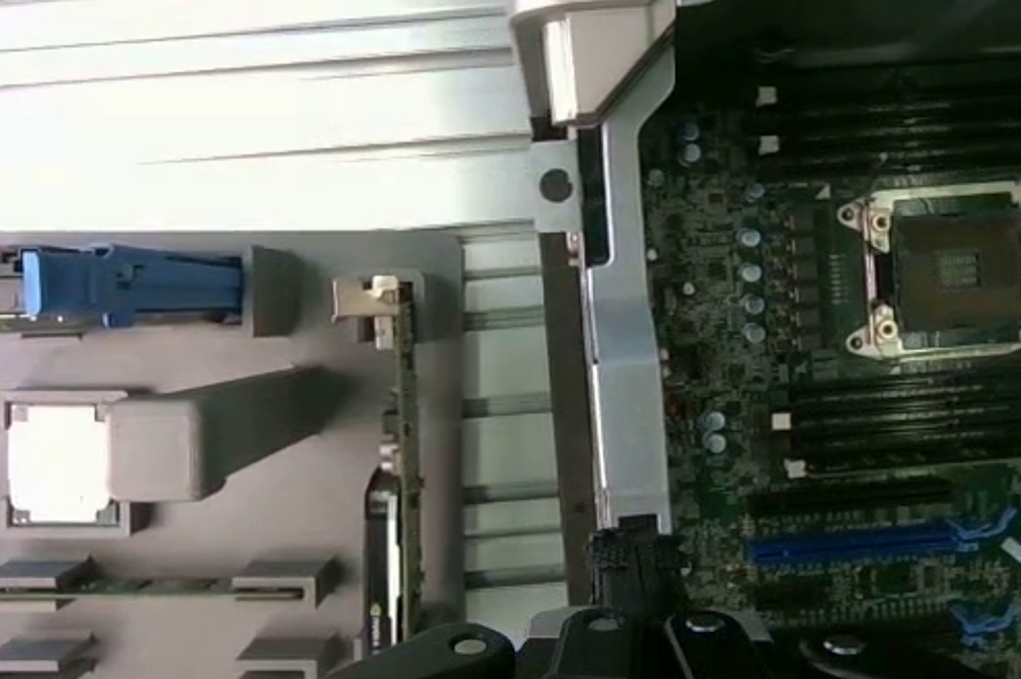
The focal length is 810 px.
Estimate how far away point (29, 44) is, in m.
0.37
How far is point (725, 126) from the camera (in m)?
0.35
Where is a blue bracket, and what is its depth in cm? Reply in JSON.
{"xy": [110, 284], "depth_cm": 23.0}
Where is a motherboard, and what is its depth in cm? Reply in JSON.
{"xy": [952, 309], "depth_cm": 35.1}
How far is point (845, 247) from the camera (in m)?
0.35
